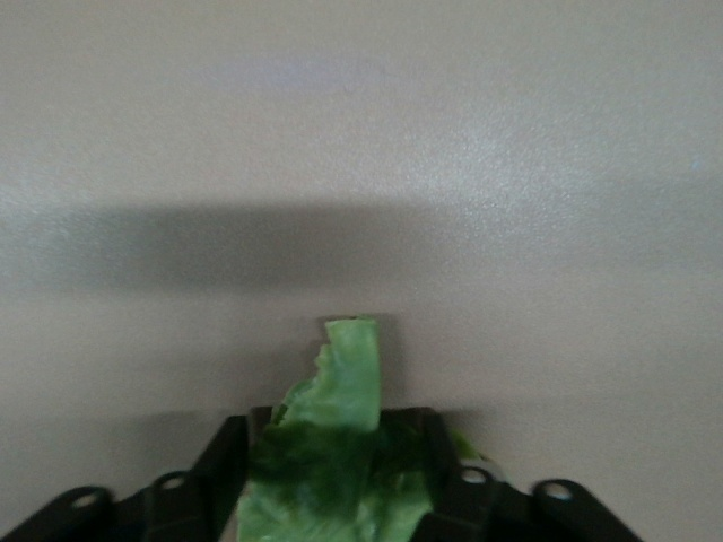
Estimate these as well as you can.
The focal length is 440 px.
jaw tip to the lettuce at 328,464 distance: 1.3 in
